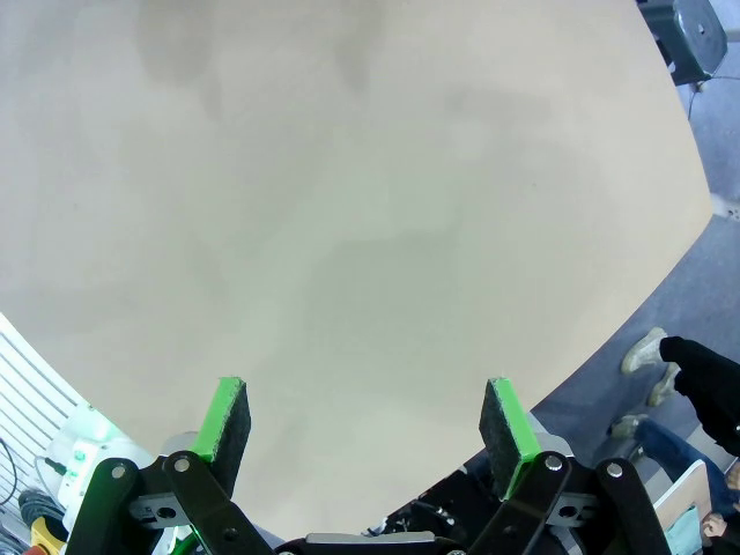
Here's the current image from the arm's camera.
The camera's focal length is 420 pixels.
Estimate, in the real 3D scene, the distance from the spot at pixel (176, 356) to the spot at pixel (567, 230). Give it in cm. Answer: Close to 32.2 centimeters.
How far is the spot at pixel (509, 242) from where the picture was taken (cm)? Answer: Somewhere near 30.8 centimeters.
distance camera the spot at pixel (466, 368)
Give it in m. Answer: It's roughly 0.336 meters from the lens.
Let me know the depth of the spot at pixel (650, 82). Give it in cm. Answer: 29.0 centimeters or so.
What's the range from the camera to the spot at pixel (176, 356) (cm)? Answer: The spot at pixel (176, 356) sits about 28.4 centimeters away.
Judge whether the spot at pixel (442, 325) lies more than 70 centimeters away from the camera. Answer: nope
